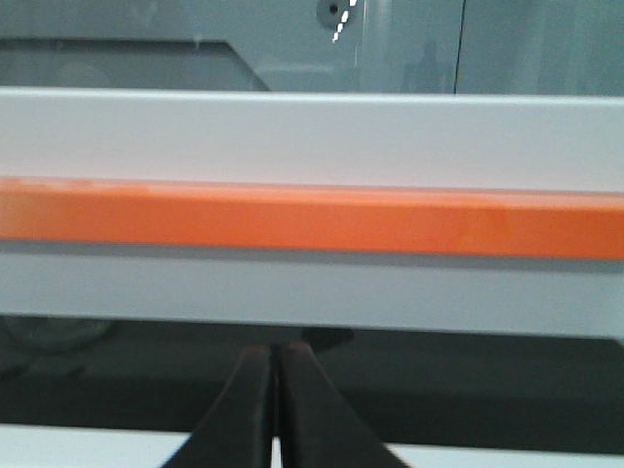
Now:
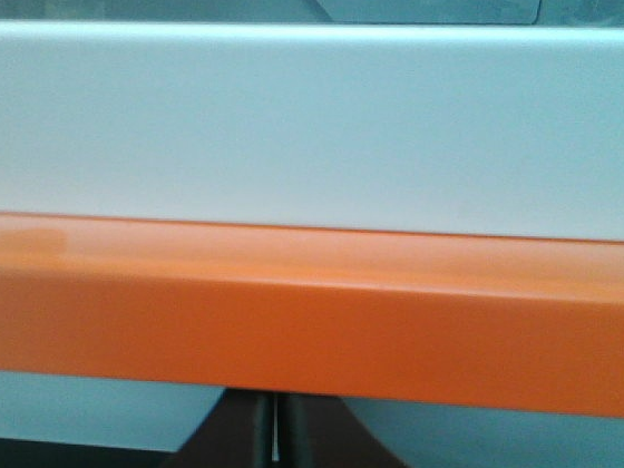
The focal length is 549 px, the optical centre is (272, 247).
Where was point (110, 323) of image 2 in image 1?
[167, 211]
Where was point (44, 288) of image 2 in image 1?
[139, 196]
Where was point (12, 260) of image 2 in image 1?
[125, 185]
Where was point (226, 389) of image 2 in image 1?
on the gripper
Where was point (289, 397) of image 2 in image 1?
on the gripper
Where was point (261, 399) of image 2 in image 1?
on the gripper
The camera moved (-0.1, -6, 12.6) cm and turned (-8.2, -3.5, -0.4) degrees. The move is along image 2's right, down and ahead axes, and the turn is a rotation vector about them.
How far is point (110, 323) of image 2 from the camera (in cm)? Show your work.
In image 1: (167, 211)
Lens distortion: small
With the camera's turn undone = (167, 211) rotated by (8.2, 3.5, 0.4) degrees = (200, 131)
Parallax in y = 131 - 323 = -192 px
Pixels from centre = 131 - 247 = -116 px
Depth = (focal length * move down - pixels from centre * move ahead) / parallax = (549 * (-6) - (-116) * 12.6) / (-192) = (-3294 - (-1461.6)) / (-192) = -1832.4 / (-192) = 9.5 cm
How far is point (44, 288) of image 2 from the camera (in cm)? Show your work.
In image 1: (139, 196)
Lens distortion: small
With the camera's turn undone = (139, 196) rotated by (8.2, 3.5, 0.4) degrees = (172, 115)
Parallax in y = 115 - 288 = -173 px
Pixels from centre = 115 - 247 = -132 px
Depth = (focal length * move down - pixels from centre * move ahead) / parallax = (549 * (-6) - (-132) * 12.6) / (-173) = (-3294 - (-1663.2)) / (-173) = -1630.8 / (-173) = 9.4 cm
